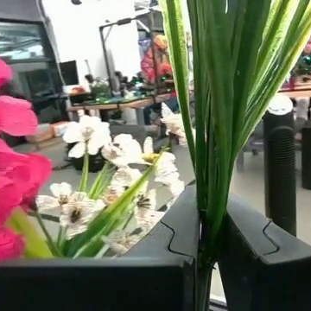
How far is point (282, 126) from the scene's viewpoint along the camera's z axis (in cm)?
107.8

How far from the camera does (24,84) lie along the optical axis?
17.633 feet

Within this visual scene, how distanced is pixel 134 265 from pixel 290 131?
1.205 metres

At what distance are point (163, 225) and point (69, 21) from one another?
5463mm

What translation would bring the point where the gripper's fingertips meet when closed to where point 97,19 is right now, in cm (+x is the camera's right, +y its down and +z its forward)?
(-93.4, -217.4, 441.4)

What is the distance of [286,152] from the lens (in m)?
1.123

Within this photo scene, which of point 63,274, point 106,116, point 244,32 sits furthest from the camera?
point 106,116

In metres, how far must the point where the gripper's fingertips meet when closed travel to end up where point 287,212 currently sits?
1.264

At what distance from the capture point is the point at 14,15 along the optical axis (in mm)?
5118

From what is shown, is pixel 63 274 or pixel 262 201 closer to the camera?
pixel 63 274

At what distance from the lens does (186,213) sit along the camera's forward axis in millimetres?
80

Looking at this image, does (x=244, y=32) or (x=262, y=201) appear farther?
(x=262, y=201)

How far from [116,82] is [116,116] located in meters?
0.548

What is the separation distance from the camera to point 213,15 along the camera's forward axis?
7.4cm

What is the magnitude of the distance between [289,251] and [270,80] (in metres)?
0.053

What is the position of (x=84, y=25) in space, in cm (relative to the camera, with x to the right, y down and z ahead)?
(-113.3, -211.8, 466.6)

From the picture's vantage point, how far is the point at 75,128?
22.6 cm

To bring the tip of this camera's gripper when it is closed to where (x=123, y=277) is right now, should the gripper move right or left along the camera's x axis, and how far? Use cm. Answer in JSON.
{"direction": "left", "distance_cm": 2.5}

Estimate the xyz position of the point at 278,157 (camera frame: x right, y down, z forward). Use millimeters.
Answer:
(518, 5, 1135)

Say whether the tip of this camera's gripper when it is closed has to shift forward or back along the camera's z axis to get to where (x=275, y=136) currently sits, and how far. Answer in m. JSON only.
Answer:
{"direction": "forward", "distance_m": 0.999}

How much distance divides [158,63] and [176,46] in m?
4.032

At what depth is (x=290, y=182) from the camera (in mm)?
1171

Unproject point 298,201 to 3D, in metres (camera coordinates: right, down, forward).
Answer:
(1.219, 0.387, 2.282)

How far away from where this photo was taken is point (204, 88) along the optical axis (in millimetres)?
84

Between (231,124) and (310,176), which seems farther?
(310,176)

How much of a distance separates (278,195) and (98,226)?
3.847 ft

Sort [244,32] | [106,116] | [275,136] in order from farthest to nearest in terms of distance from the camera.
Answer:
[106,116], [275,136], [244,32]
